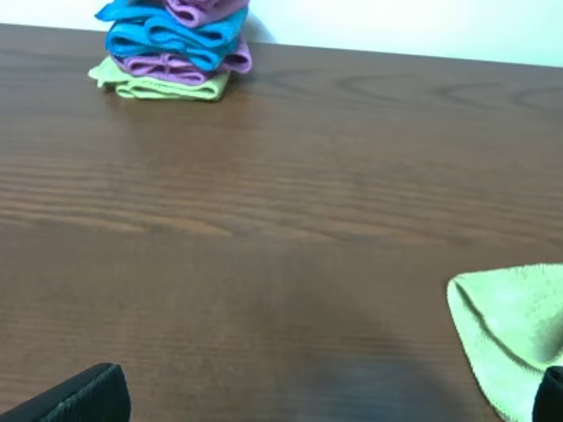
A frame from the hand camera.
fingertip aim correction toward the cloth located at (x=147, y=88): 179 millimeters to the left, then 6 millimeters up
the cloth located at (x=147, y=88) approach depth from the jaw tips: 383 millimeters
